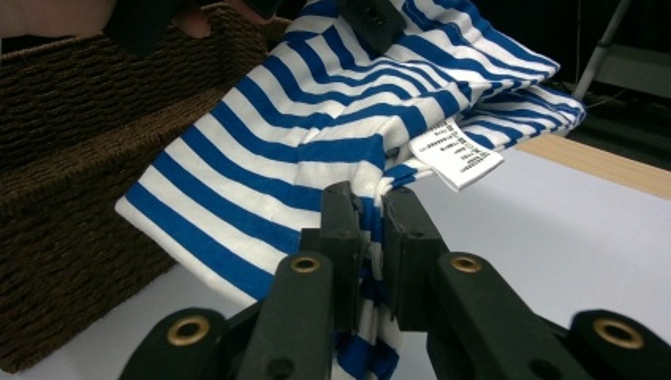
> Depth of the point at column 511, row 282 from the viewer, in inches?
10.9
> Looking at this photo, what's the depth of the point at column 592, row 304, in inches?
10.3
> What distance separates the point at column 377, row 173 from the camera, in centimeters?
11.6
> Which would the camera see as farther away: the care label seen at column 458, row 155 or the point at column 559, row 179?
point at column 559, row 179
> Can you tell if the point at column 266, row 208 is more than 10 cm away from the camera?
yes
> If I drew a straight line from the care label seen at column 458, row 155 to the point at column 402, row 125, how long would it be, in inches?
0.9
